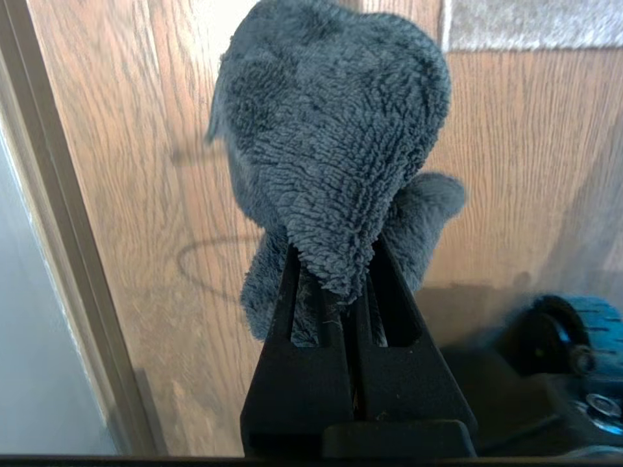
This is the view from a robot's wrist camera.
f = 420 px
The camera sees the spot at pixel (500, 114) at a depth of 18.2 inches.
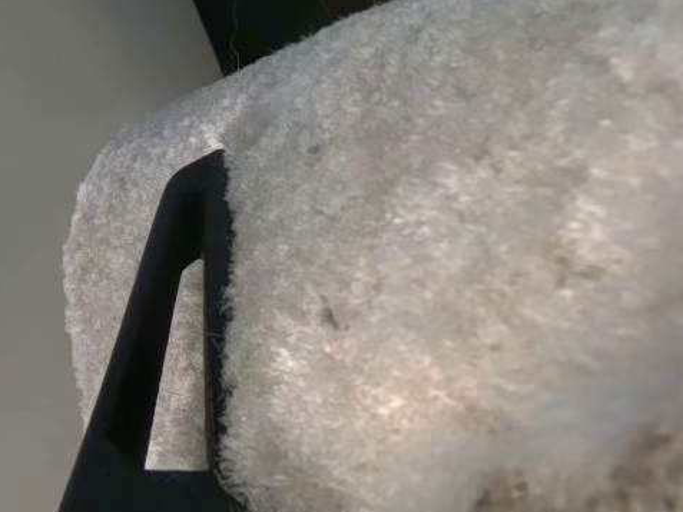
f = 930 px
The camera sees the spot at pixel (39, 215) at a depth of 11.6 inches.
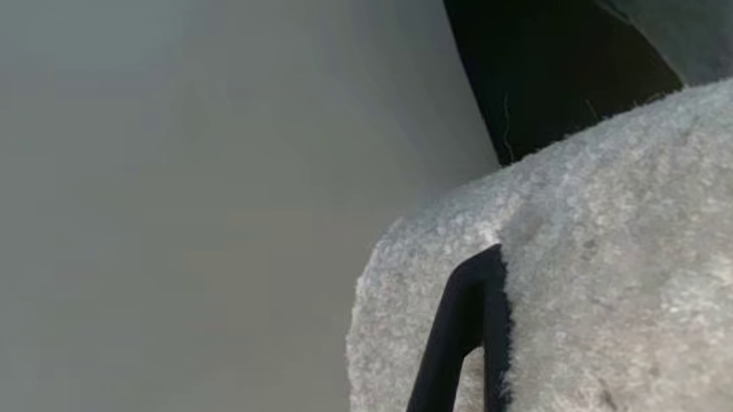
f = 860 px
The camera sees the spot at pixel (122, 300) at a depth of 10.3 inches.
